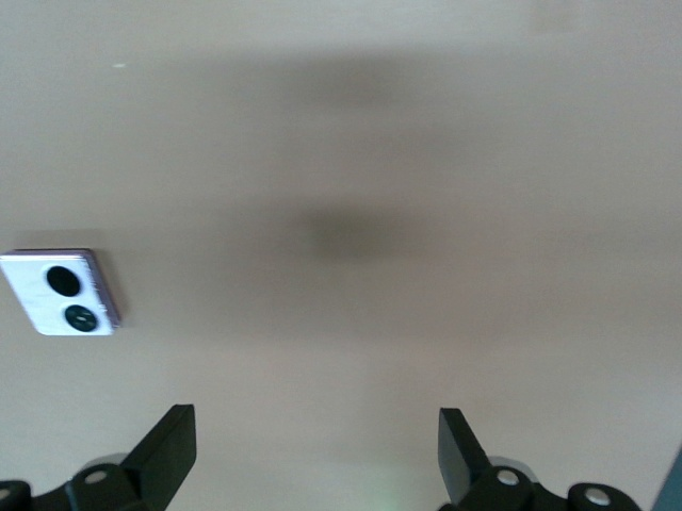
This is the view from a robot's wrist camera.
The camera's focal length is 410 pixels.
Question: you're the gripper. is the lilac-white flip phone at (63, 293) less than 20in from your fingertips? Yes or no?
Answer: Yes

